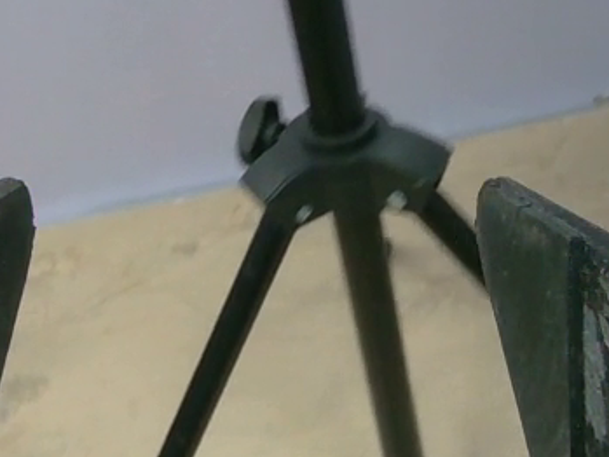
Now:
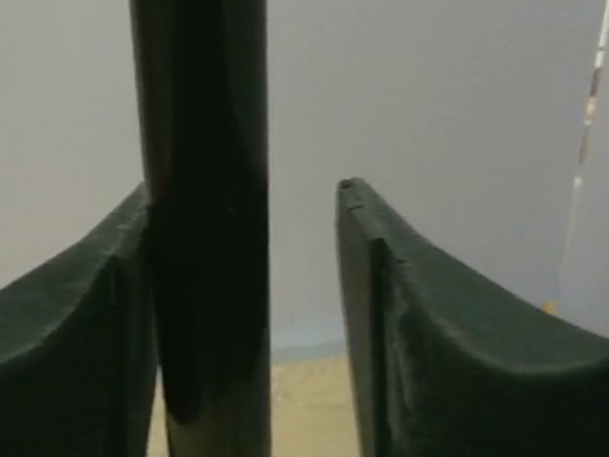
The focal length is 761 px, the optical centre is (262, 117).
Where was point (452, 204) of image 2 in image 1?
out of view
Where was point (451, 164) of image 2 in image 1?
out of view
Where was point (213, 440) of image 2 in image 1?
moved
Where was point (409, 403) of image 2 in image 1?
on the gripper
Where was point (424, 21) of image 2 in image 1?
out of view
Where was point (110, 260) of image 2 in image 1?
on the gripper
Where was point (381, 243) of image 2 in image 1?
on the gripper
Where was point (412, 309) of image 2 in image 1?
on the gripper
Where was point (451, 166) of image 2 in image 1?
out of view
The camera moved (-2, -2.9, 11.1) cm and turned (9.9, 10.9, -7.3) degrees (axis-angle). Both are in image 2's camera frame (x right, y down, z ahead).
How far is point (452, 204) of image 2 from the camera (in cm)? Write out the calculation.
Same point in image 1: out of view, so can't triangulate
Estimated depth ≈ 58.2 cm
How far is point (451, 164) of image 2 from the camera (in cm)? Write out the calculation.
Same point in image 1: out of view, so can't triangulate
Estimated depth ≈ 56.9 cm
